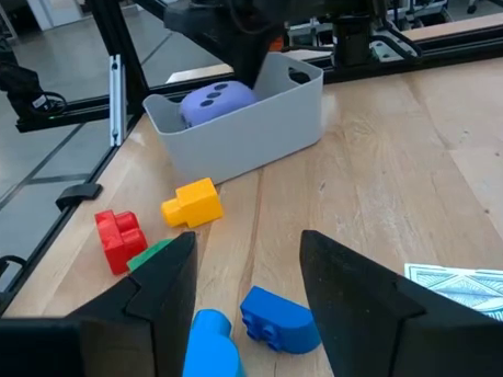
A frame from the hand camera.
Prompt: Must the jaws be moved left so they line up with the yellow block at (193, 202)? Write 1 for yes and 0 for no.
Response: 1

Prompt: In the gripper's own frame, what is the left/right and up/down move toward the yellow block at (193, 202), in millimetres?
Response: Left: 30 millimetres and down: 82 millimetres.

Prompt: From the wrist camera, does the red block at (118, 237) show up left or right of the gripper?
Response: Left.

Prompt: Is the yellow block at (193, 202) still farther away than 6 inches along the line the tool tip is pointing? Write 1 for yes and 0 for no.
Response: 1

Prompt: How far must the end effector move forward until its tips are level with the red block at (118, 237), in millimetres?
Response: About 192 millimetres.

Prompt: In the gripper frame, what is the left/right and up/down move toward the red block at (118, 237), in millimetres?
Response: Left: 98 millimetres and down: 105 millimetres.

